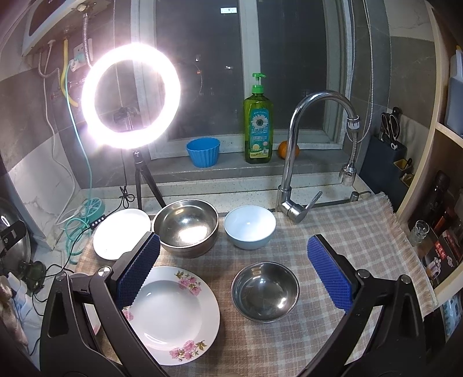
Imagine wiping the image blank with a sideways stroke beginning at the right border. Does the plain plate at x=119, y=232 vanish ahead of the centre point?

no

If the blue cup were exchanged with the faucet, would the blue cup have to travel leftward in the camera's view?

no

